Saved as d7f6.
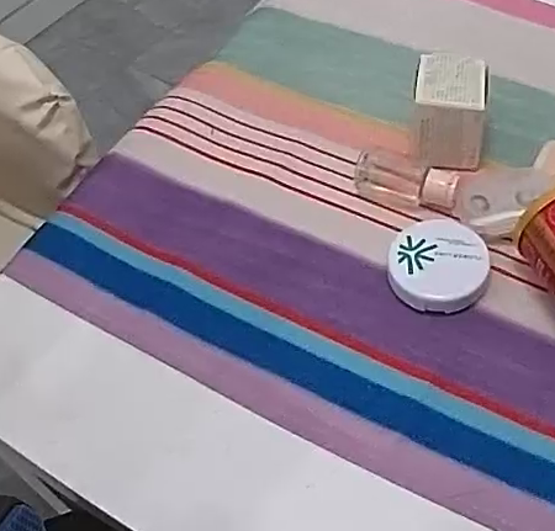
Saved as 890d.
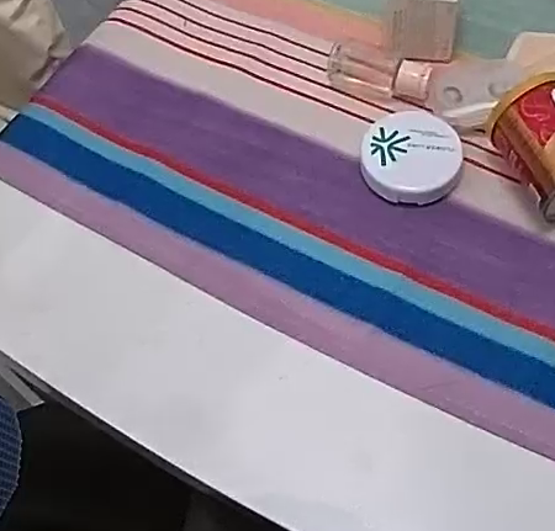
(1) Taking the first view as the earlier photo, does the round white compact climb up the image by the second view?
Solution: Yes
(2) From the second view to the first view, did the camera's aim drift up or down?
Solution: Up
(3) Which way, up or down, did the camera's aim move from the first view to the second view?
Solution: Down
